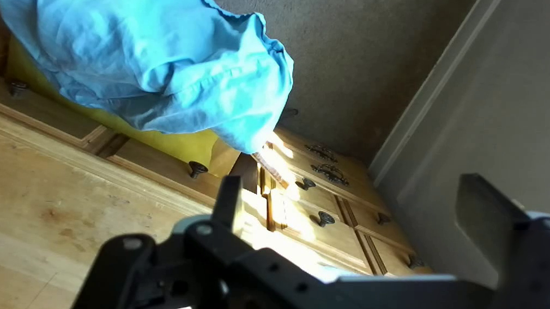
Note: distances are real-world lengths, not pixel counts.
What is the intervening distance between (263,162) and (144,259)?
0.699 m

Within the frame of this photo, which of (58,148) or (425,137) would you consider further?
(425,137)

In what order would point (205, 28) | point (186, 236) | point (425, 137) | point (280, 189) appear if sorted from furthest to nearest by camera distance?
1. point (425, 137)
2. point (280, 189)
3. point (205, 28)
4. point (186, 236)

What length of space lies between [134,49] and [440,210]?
29.97 inches

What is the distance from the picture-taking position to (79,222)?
0.515 meters

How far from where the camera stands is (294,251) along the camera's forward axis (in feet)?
1.822

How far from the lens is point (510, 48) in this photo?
91.8 cm

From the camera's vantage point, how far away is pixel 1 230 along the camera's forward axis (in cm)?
51.7

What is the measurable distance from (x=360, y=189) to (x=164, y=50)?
71.1 cm

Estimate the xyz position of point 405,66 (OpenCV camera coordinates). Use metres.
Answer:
(0.396, -0.267, 1.200)

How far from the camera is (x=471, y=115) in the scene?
0.949 metres

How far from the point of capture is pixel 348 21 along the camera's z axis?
1146mm

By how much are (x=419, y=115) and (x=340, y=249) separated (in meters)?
0.678

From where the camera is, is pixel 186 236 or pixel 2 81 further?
pixel 2 81

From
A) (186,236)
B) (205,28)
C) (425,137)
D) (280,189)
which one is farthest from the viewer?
(425,137)

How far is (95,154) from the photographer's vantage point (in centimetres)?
51.0

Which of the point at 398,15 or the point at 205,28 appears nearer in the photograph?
the point at 205,28

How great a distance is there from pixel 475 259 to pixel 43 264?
0.723 metres

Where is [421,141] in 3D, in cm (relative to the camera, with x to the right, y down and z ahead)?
(40.3, -3.7, 110.1)

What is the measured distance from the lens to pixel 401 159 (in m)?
1.160

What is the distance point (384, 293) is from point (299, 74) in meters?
1.137

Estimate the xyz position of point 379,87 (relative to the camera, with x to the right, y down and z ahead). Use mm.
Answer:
(321, -206, 1221)

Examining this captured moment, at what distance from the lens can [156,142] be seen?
614 millimetres
